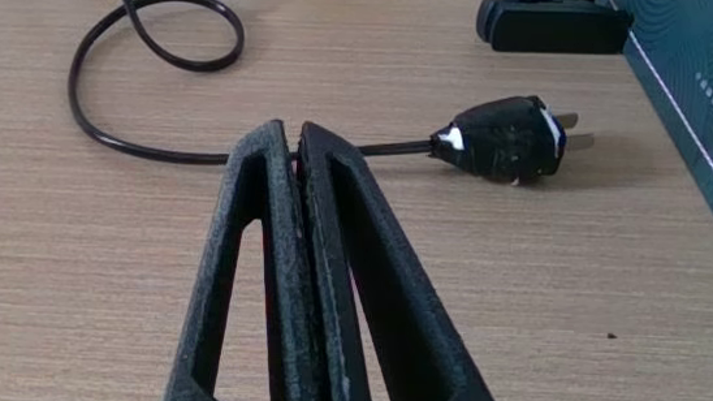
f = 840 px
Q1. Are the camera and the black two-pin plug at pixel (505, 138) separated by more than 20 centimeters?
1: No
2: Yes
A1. 2

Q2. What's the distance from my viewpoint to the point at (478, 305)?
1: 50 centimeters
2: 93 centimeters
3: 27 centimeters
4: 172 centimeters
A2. 3

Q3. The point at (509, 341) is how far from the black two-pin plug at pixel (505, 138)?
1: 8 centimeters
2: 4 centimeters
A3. 1

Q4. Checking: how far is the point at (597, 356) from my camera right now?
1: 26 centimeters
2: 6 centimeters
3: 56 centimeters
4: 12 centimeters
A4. 1

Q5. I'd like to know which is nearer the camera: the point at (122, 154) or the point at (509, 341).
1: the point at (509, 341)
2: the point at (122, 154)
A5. 1

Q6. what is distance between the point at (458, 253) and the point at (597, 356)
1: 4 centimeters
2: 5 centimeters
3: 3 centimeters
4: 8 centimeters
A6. 2

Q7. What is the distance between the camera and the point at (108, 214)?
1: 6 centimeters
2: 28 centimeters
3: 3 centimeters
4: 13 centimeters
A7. 2

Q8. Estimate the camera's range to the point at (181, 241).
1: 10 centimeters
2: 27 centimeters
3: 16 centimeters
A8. 2

